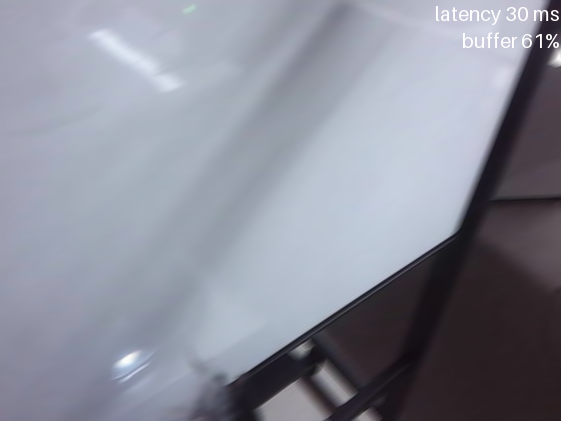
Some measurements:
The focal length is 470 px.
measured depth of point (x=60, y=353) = 0.324 m.
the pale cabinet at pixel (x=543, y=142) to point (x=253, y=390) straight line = 1.473 m.
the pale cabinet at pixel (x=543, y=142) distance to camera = 1.585 m.
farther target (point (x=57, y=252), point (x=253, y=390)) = Point (x=253, y=390).
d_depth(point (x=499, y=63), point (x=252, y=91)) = 0.191 m.
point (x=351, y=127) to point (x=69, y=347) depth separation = 0.072 m.
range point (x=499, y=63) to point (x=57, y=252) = 0.463 m.
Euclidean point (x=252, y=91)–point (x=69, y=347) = 0.216 m.
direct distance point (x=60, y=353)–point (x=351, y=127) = 0.281 m.
